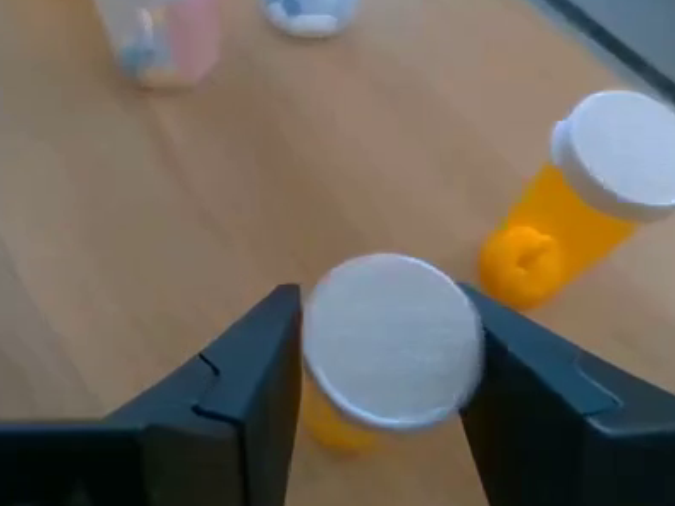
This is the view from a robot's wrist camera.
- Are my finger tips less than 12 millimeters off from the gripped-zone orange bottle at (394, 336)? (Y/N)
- N
